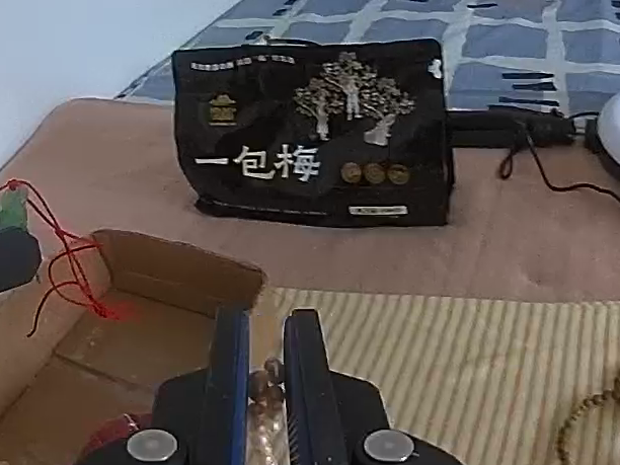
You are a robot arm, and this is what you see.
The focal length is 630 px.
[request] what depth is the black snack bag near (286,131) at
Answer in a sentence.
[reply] I'd say 52.1 centimetres.
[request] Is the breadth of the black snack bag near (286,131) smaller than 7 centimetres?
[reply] no
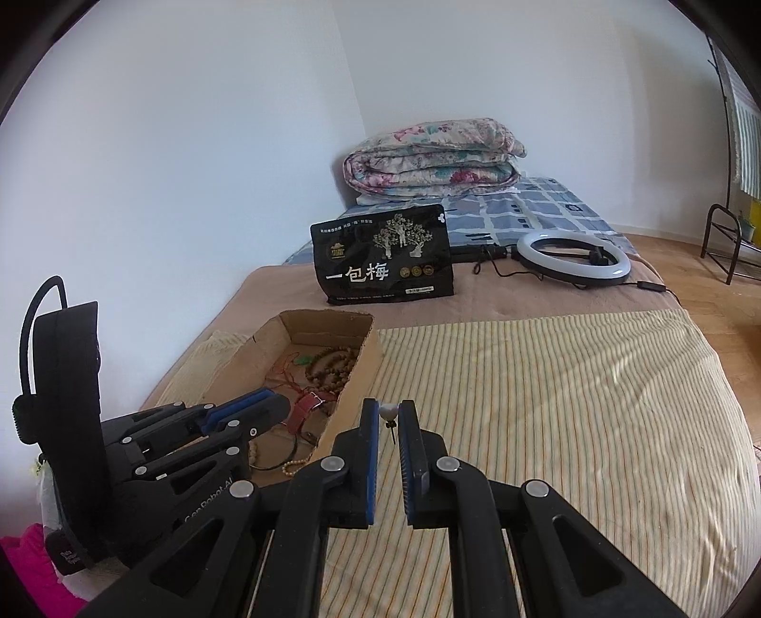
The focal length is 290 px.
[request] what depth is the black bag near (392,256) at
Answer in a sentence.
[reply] I'd say 47.7 centimetres.
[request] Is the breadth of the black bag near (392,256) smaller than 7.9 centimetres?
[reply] no
